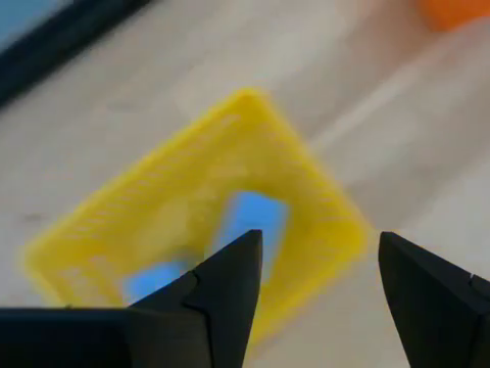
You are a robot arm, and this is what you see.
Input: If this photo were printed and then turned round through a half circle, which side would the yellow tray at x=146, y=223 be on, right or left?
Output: right
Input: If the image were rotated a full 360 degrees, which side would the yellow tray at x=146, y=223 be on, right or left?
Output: left
